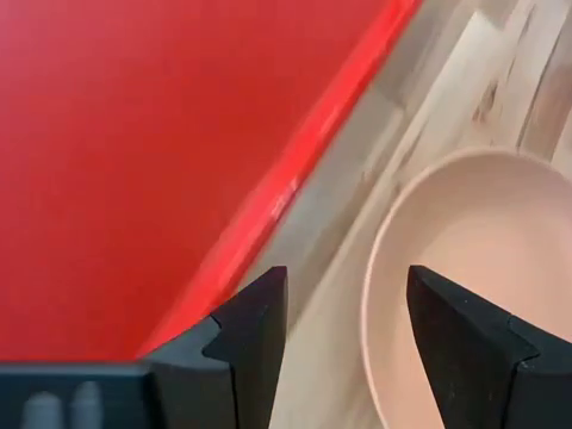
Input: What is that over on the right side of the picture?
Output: A pale pink round dish, like a plate or bowl
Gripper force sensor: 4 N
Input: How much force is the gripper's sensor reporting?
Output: 4 N
Input: I need to know if point (536, 94) is closer than 25 cm to the camera.
Output: nope
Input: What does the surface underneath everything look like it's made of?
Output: It looks like it's made of wood, with visible planks and grain.
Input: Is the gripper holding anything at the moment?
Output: No, nothing between its fingers
Input: How far from the camera would you say the tray at (112, 155) is in cm? Round it. Digits only.
Output: 24
Input: Could you estimate how far point (267, 395) is from the camera in cm? Round it. Digits only.
Output: 8
Input: How far off is point (361, 259) from whoever took this picture in cm? Round it. Digits only.
Output: 27
